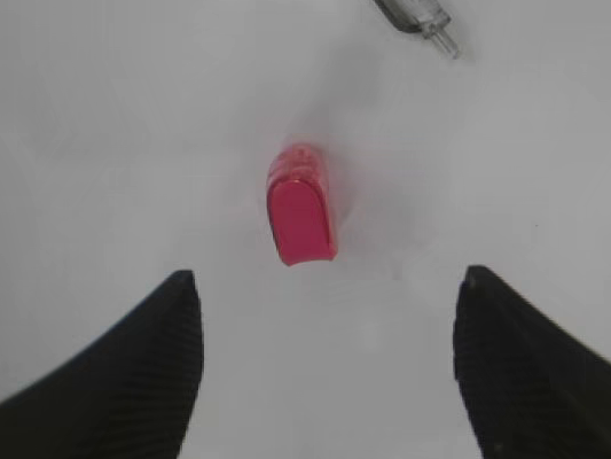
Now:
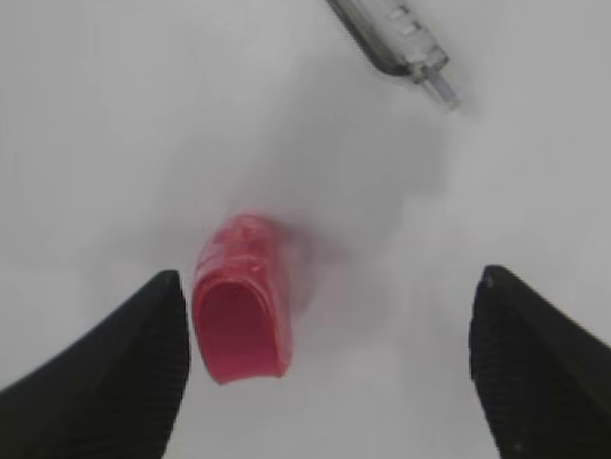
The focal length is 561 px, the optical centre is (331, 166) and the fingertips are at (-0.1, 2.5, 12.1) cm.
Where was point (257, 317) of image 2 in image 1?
[314, 213]
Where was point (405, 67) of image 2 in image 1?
[417, 25]
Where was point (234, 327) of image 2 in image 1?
[298, 219]
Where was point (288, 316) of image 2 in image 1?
[334, 221]
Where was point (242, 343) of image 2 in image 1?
[304, 232]
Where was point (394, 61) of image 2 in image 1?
[409, 21]
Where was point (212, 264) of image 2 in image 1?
[279, 173]
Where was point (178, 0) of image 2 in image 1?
out of view
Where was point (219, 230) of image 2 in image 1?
[281, 154]
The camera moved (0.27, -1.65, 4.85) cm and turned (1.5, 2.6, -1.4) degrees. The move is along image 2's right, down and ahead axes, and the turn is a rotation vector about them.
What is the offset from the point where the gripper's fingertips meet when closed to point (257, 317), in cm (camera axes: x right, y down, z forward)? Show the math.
Same point in image 1: (314, 213)
Lens distortion: small
Without the rotation = (314, 213) rotated by (-1.5, -2.6, 1.4) degrees = (287, 227)
Shift in y = 227 - 317 = -90 px
Pixels from centre = 227 - 166 = 61 px
Depth = (focal length * move down - pixels from centre * move ahead) / shift = (561 * (-1.65) - 61 * 4.85) / (-90) = (-925.65 - 295.85) / (-90) = -1221.5 / (-90) = 13.6 cm
Right of the camera = (x - centre x) * depth / focal length = (257 - 331) * 13.6 / 561 = -1.8 cm
Down from the camera = (y - centre y) * depth / focal length = (317 - 166) * 13.6 / 561 = 3.7 cm
Offset = (right, down, depth) - fingertips = (-1.8, 3.7, 13.6) - (-0.1, 2.5, 12.1) = (-1.7, 1.2, 1.5) cm
Between the fingers? maybe
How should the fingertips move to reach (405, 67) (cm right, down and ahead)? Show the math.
Same point in image 1: (417, 25)
Lens distortion: small
Without the rotation = (417, 25) rotated by (-1.5, -2.6, 1.4) degrees = (394, 43)
Shift in y = 43 - 67 = -24 px
Pixels from centre = 43 - 166 = -123 px
Depth = (focal length * move down - pixels from centre * move ahead) / shift = (561 * (-1.65) - (-123) * 4.85) / (-24) = (-925.65 - (-596.55)) / (-24) = -329.1 / (-24) = 13.7 cm
Right of the camera = (x - centre x) * depth / focal length = (405 - 331) * 13.7 / 561 = 1.8 cm
Down from the camera = (y - centre y) * depth / focal length = (67 - 166) * 13.7 / 561 = -2.4 cm
Offset = (right, down, depth) - fingertips = (1.8, -2.4, 13.7) - (-0.1, 2.5, 12.1) = (1.9, -4.9, 1.6) cm
Between the fingers? no
